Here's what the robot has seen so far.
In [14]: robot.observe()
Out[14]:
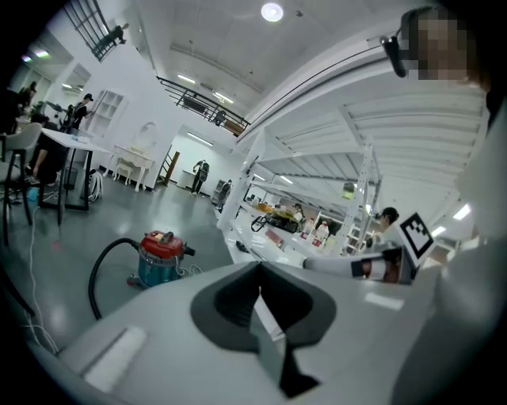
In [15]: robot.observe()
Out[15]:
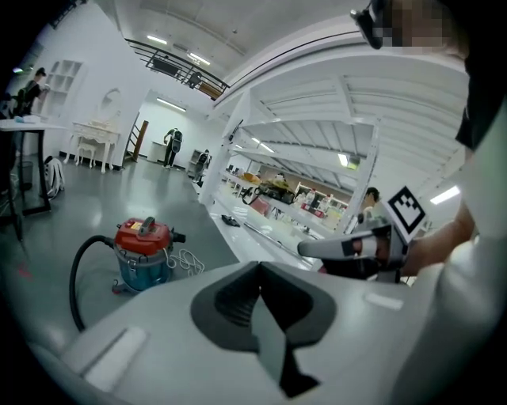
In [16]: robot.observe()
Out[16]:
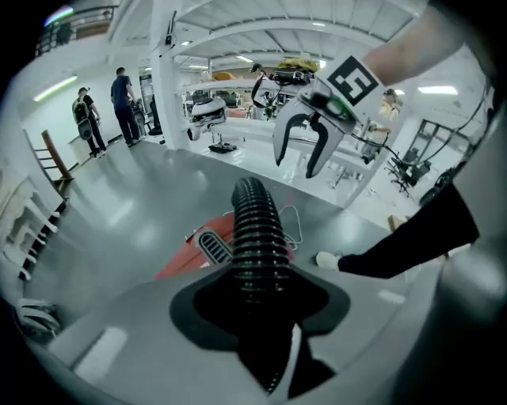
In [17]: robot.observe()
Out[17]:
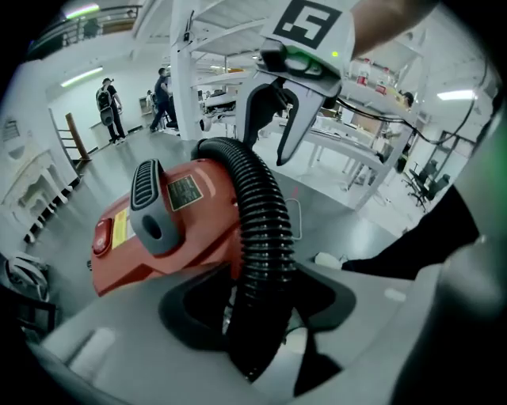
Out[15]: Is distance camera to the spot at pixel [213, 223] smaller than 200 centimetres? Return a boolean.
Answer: True
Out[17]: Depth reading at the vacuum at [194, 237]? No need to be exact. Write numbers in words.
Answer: Ten centimetres.
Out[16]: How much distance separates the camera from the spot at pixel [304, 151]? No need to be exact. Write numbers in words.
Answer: Eighty-one centimetres.
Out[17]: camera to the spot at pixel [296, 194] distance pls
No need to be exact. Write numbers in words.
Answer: Eighty-two centimetres.
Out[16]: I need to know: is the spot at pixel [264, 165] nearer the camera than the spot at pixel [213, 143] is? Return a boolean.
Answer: True
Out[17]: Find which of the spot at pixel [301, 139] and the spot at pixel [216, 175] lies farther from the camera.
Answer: The spot at pixel [216, 175].
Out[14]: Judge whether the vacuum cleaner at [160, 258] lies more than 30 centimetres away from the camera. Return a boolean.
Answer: True
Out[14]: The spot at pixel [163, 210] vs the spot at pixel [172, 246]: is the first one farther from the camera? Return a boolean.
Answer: True
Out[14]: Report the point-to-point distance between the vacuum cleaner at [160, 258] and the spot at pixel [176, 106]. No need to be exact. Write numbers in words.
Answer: Three hundred fifty-five centimetres.
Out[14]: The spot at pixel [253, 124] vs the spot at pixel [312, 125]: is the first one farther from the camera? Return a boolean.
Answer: True
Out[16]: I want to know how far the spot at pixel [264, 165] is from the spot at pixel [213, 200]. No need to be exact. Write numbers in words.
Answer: Eighty-three centimetres.
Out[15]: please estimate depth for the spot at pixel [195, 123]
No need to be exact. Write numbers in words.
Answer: Four hundred twenty-two centimetres.
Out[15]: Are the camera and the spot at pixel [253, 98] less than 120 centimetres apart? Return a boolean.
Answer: False
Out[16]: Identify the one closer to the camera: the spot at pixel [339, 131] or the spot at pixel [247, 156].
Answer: The spot at pixel [339, 131].
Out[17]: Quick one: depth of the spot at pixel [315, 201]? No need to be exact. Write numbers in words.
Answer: Seventy-nine centimetres.
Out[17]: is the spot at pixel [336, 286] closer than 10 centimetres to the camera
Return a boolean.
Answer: True
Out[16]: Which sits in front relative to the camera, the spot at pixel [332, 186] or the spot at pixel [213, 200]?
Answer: The spot at pixel [213, 200].
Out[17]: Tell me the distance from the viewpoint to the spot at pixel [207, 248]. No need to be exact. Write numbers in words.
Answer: Ten centimetres.
